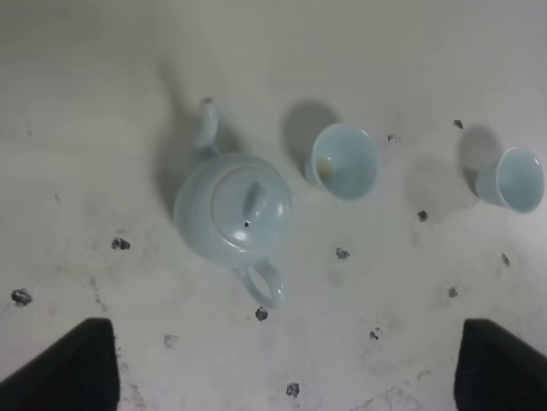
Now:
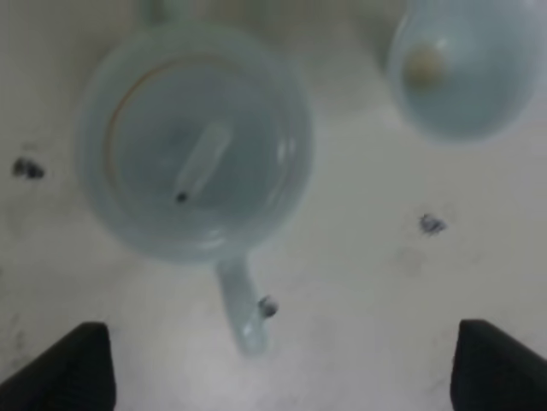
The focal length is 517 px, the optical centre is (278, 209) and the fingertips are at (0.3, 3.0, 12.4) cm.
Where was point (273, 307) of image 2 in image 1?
[265, 312]
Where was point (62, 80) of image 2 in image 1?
[138, 189]
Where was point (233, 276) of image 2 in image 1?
[264, 268]
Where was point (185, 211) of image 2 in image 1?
[249, 230]
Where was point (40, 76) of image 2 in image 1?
[125, 188]
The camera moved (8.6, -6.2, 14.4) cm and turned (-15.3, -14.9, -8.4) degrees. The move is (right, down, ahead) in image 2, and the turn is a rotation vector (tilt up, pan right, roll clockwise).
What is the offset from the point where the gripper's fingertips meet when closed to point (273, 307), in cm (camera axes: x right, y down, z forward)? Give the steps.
Same point in image 1: (265, 312)
Lens distortion: small
Without the rotation = (265, 312) rotated by (15.3, 14.9, 8.4) degrees = (396, 180)
Parallax in y = 180 - 307 = -127 px
Pixels from centre = 180 - 209 = -29 px
Depth = (focal length * move down - pixels from centre * move ahead) / parallax = (517 * (-6.2) - (-29) * 14.4) / (-127) = (-3205.4 - (-417.6)) / (-127) = -2787.8 / (-127) = 22.0 cm
Right of the camera = (x - centre x) * depth / focal length = (273 - 278) * 22.0 / 517 = -0.2 cm
Down from the camera = (y - centre y) * depth / focal length = (307 - 209) * 22.0 / 517 = 4.2 cm
From the fingertips = (right, down, depth) - fingertips = (-0.2, 4.2, 22.0) - (0.3, 3.0, 12.4) = (-0.5, 1.2, 9.6) cm
Is that point where the fingertips would close? no
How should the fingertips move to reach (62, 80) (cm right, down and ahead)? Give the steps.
Same point in image 1: (138, 189)
Lens distortion: small
Without the rotation = (138, 189) rotated by (15.3, 14.9, 8.4) degrees = (287, 38)
Parallax in x = 287 - 62 = 225 px
Pixels from centre = 287 - 278 = 9 px
Depth = (focal length * move right - pixels from centre * move ahead) / parallax = (517 * 8.6 - 9 * 14.4) / 225 = (4446.2 - 129.6) / 225 = 4316.6 / 225 = 19.2 cm
Right of the camera ≈ -7.9 cm
Down from the camera ≈ -4.7 cm
From the fingertips = (right, down, depth) - fingertips = (-7.9, -4.7, 19.2) - (0.3, 3.0, 12.4) = (-8.2, -7.7, 6.8) cm
Is that point where the fingertips would close? no
